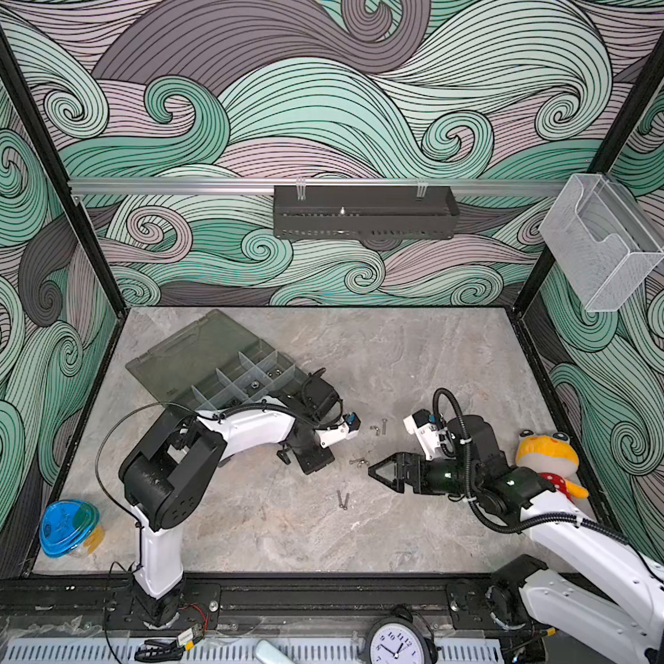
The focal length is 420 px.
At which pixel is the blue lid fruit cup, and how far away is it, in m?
(69, 527), 0.742 m
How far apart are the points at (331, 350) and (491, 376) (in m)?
0.419
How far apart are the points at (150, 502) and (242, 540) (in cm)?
39.8
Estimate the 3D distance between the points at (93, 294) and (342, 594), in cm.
94.3
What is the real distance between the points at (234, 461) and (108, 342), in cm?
56.0
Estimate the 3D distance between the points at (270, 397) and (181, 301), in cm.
69.7
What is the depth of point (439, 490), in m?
0.709
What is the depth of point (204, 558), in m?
0.808
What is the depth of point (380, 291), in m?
1.245
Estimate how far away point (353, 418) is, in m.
0.843
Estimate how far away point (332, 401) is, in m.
0.791
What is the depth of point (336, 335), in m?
1.177
